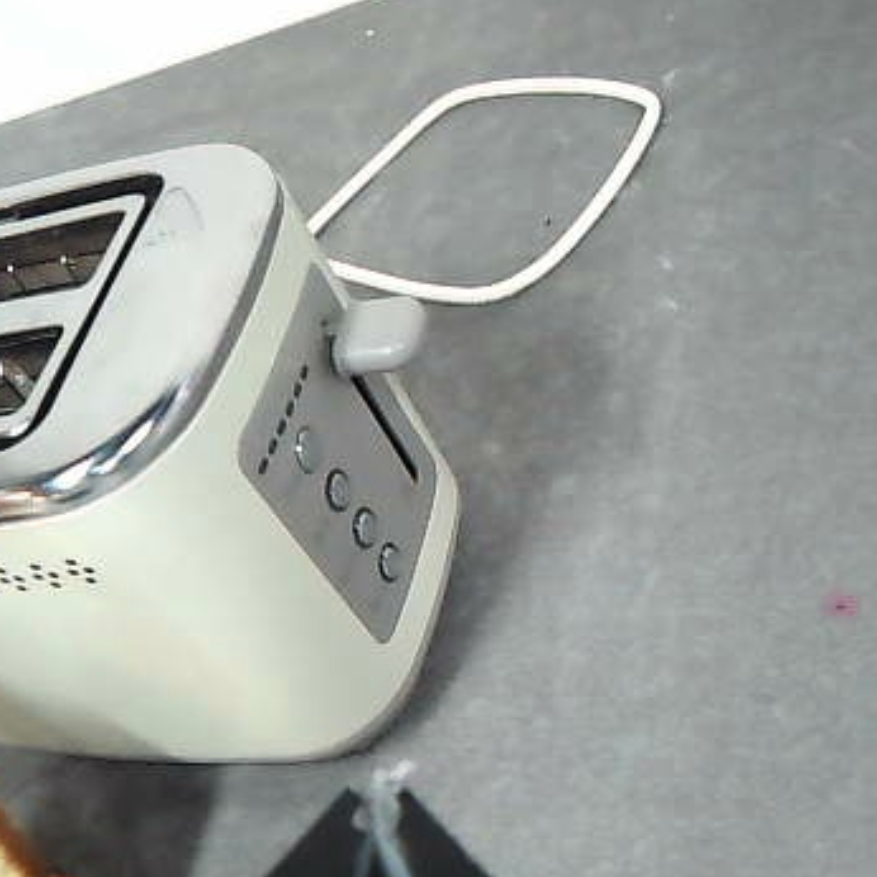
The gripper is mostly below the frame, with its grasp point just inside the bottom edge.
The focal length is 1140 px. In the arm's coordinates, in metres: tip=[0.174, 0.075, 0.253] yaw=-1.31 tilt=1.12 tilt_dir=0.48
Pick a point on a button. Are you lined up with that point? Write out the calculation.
Button: at (376, 333)
Where the gripper would land if lowered straight down: below the image
Offset right in the image ≈ -0.048 m
Offset up in the image ≈ 0.238 m
Image right, in the arm's axes = (cos(yaw), sin(yaw)) = (cos(-1.31), sin(-1.31)) = (0.258, -0.966)
Image up, in the arm's axes = (-sin(yaw), cos(yaw)) = (0.966, 0.258)
Move = offset right × image right + offset up × image up = -0.048 × (0.258, -0.966) + 0.238 × (0.966, 0.258) = (0.218, 0.108) m
Goal = tip + move = (0.174, 0.075) + (0.218, 0.108) = (0.392, 0.183) m
Length of the move = √(0.218² + 0.108²) = 0.243 m
Lined up (within 0.02 m)? 0.243 ≥ 0.02, so no
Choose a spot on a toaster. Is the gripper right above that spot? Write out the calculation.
Toaster: at (69, 520)
Where the gripper would land if lowered straight down: below the image
Offset right in the image ≈ -0.127 m
Offset up in the image ≈ 0.160 m
Image right, in the arm's axes = (cos(yaw), sin(yaw)) = (cos(-1.31), sin(-1.31)) = (0.258, -0.966)
Image up, in the arm's axes = (-sin(yaw), cos(yaw)) = (0.966, 0.258)
Move = offset right × image right + offset up × image up = -0.127 × (0.258, -0.966) + 0.160 × (0.966, 0.258) = (0.122, 0.164) m
Goal = tip + move = (0.174, 0.075) + (0.122, 0.164) = (0.296, 0.239) m
Length of the move = √(0.122² + 0.164²) = 0.204 m
Lined up (within 0.02 m)? 0.204 ≥ 0.02, so no
